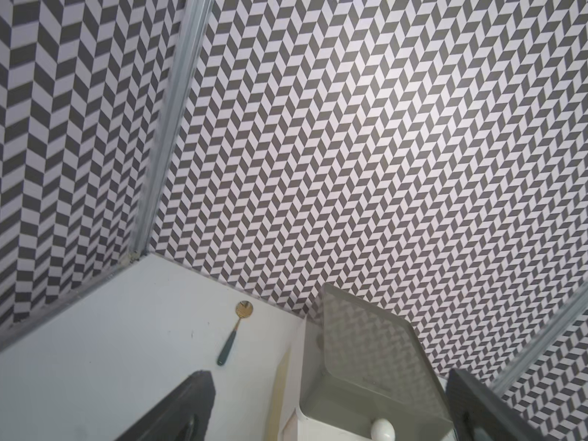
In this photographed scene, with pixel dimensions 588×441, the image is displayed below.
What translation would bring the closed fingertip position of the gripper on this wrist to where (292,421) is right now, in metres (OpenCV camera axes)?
(-0.012, 0.186, 0.212)

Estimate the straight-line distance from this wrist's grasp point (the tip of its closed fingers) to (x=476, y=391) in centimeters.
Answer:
5.2

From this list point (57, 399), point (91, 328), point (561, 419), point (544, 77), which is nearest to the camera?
point (57, 399)

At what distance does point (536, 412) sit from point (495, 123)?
810 millimetres

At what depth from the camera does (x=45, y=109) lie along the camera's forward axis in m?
0.36

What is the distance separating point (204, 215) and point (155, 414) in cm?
62.9

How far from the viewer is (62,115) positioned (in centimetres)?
38.5

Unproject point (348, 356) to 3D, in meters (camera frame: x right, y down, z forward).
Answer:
(0.074, 0.172, 0.317)

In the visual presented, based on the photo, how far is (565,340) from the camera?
0.65 meters

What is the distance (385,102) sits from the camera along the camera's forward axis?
558mm

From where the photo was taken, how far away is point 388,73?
538 mm

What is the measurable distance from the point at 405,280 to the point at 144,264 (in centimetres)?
68.9

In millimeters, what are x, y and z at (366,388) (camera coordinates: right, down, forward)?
(89, 191, 282)

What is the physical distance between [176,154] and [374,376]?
23.75 inches

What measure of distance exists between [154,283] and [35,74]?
0.39 meters

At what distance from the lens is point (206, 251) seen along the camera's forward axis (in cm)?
69.6

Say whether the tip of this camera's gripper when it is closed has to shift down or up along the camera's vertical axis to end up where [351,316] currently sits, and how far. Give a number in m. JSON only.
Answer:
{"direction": "down", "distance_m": 0.097}

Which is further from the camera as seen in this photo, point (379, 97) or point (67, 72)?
point (379, 97)

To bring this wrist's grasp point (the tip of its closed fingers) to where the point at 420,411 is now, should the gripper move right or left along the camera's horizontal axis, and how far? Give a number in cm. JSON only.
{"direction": "right", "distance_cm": 15.0}

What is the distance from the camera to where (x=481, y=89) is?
0.53 meters

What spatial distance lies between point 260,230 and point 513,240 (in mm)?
705

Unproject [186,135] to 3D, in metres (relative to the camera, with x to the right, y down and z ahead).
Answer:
(-0.244, -0.182, 0.616)

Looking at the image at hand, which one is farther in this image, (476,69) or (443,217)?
(443,217)

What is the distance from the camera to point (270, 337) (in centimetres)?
58.7

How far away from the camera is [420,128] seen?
1.862ft

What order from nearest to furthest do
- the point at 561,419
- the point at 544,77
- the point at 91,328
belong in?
the point at 91,328 < the point at 544,77 < the point at 561,419

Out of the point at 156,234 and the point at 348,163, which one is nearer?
the point at 348,163
